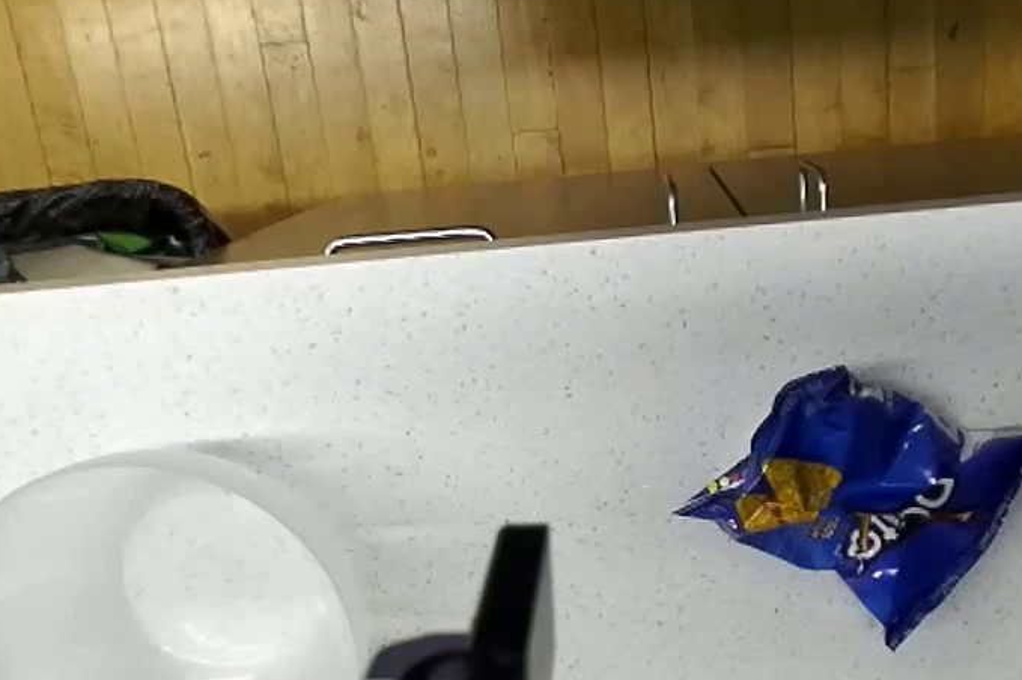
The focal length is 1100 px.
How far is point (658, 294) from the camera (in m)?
0.55
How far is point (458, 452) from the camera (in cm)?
58.1
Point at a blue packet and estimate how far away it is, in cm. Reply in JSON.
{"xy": [861, 494], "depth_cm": 54.3}
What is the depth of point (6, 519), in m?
0.51
